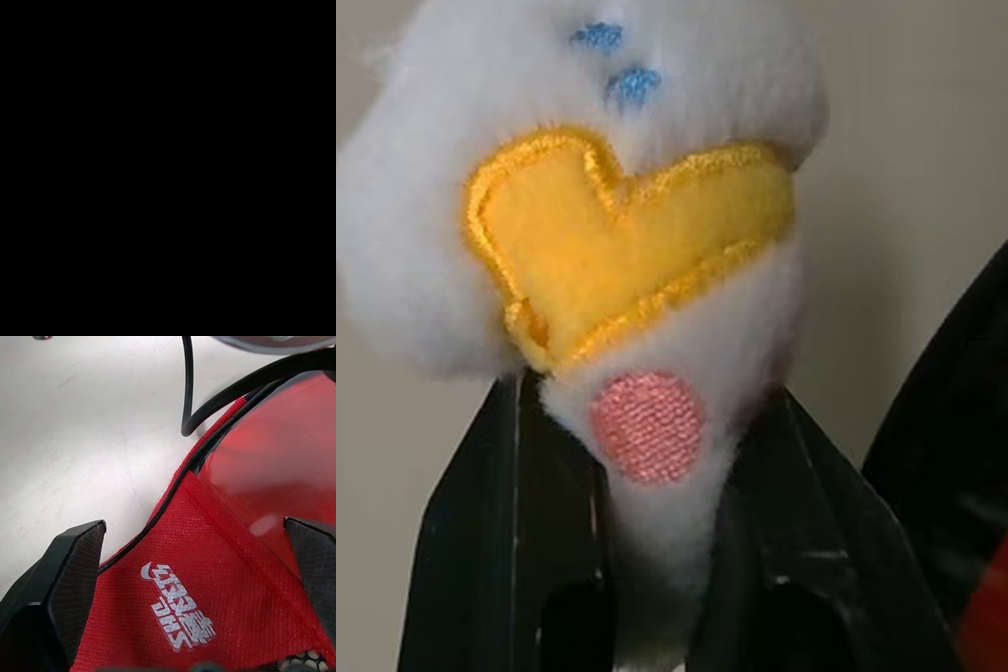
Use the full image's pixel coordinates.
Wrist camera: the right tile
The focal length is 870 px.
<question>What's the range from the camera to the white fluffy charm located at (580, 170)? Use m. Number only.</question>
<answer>0.067</answer>
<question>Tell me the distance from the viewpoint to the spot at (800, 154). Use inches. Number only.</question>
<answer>3.1</answer>
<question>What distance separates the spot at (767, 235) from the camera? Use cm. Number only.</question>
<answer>7.0</answer>
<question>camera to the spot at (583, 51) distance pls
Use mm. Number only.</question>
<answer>70</answer>
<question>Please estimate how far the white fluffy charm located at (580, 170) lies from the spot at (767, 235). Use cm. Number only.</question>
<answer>1.6</answer>
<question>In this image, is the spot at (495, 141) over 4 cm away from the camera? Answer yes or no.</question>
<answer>Yes</answer>
